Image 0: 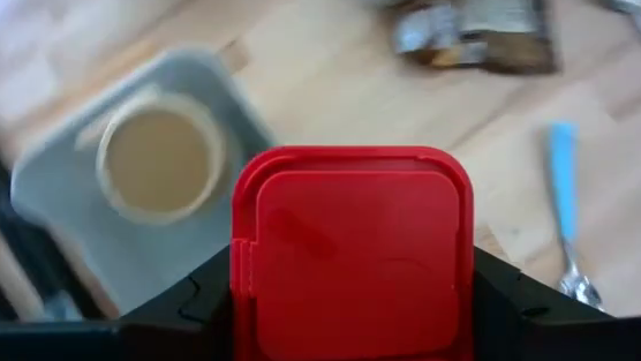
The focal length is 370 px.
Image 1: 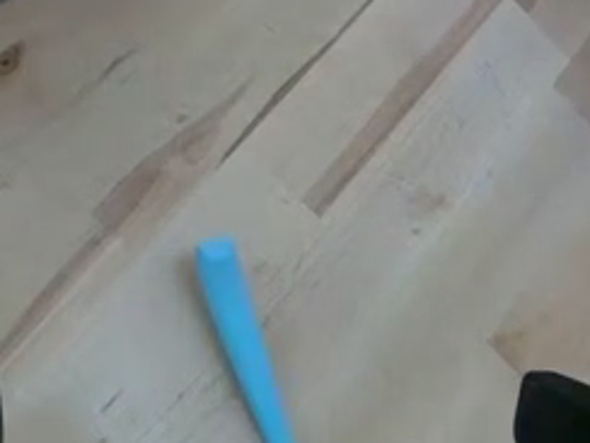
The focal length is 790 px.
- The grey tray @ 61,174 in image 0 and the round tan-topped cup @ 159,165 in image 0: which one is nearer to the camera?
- The round tan-topped cup.
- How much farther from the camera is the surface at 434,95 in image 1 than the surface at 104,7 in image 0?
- 7.4 cm.
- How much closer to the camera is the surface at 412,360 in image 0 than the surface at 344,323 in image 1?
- 24.2 cm.
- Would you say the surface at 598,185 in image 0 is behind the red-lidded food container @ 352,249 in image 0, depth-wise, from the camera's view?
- Yes.
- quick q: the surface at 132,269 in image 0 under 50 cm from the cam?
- Yes.
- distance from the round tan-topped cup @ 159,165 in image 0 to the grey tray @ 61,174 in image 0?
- Approx. 10.8 cm.
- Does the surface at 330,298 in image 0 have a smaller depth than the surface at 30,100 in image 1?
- Yes.
